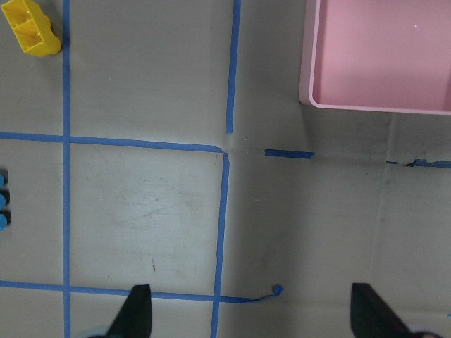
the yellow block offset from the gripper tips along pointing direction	11.3 inches.
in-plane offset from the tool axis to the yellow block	10.6 inches left and 8.3 inches up.
